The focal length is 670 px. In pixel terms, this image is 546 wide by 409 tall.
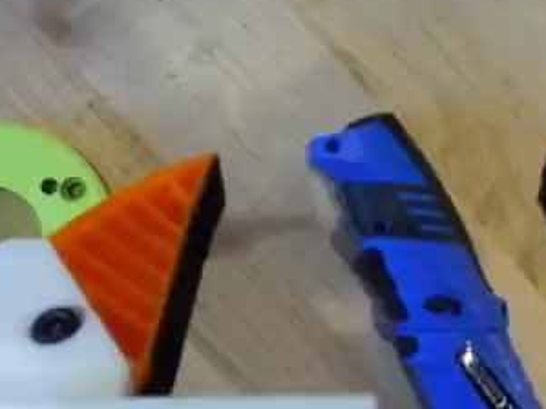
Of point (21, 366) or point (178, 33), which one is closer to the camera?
point (21, 366)

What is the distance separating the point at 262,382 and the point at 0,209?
0.131m

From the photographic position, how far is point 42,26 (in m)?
0.292

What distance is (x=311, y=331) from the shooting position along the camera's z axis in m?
0.313

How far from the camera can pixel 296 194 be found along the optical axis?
1.026ft

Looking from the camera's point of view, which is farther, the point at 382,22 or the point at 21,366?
the point at 382,22

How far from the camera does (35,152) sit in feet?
0.892

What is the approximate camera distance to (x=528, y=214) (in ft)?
1.108

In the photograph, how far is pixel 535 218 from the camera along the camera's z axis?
338mm

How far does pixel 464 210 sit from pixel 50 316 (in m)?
0.243

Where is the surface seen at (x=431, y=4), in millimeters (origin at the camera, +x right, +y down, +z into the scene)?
(81, -103, 328)

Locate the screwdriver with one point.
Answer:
(419,304)

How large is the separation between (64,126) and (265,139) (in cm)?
8.5

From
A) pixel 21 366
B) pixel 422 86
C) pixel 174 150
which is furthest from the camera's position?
pixel 422 86

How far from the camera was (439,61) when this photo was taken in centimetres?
32.9

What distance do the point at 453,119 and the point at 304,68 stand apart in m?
0.081

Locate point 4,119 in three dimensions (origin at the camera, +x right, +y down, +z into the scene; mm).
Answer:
(-108, -35, 289)

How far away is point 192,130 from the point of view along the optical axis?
304 mm
